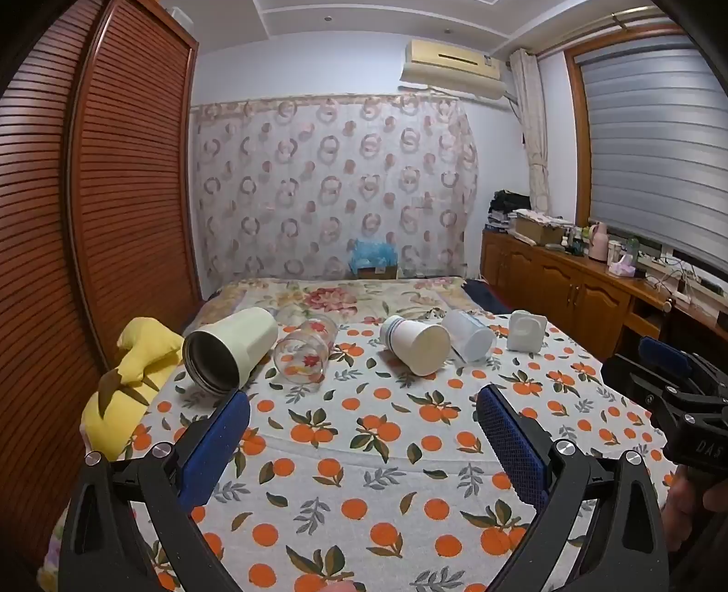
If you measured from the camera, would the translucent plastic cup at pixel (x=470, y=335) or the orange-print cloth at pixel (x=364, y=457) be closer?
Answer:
orange-print cloth
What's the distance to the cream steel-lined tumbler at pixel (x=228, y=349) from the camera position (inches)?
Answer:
11.1
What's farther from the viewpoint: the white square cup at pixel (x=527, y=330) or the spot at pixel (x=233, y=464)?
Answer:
white square cup at pixel (x=527, y=330)
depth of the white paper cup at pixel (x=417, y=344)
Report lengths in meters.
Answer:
0.339
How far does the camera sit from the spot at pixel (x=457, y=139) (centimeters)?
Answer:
200.5
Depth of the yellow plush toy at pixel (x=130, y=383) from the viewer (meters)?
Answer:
0.398
